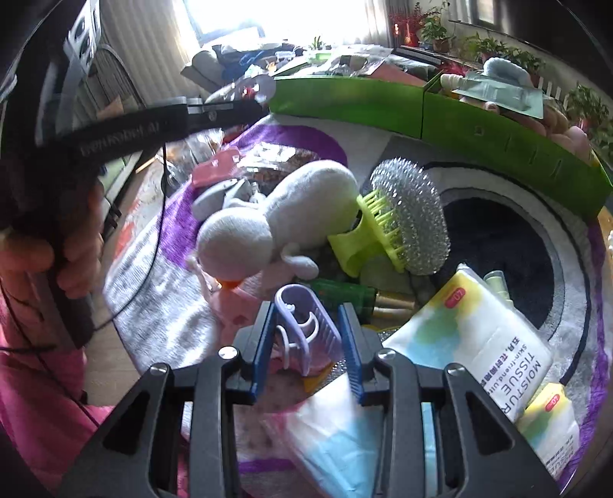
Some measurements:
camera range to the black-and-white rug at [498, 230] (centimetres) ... 16
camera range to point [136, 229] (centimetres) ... 115
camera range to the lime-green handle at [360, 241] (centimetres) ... 14
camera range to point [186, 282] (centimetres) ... 19
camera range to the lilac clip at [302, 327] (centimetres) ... 11
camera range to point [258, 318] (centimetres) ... 10
